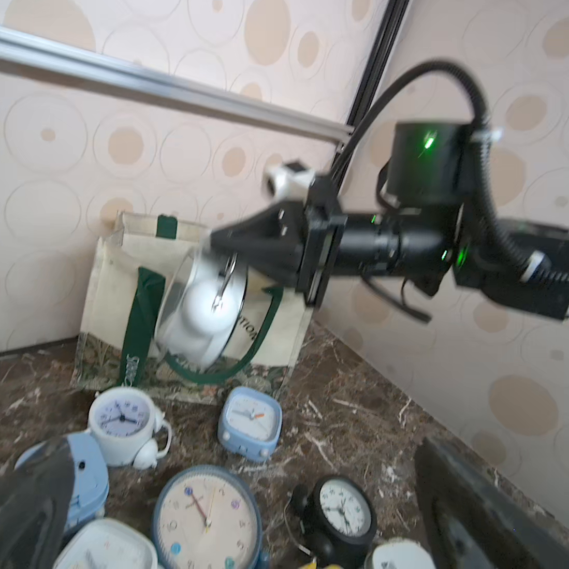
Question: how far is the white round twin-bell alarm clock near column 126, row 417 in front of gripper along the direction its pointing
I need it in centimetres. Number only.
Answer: 27.3

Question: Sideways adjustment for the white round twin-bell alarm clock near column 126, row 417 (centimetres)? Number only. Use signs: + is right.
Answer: -16.3

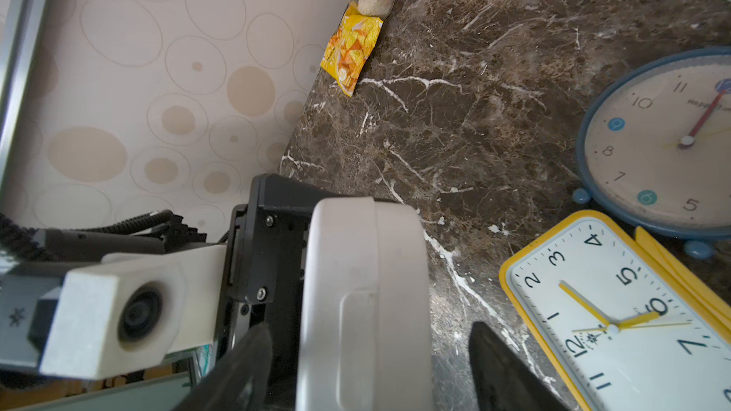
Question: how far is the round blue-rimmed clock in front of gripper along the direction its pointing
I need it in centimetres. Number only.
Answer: 12.8

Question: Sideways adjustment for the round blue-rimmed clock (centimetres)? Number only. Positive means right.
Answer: 21.6

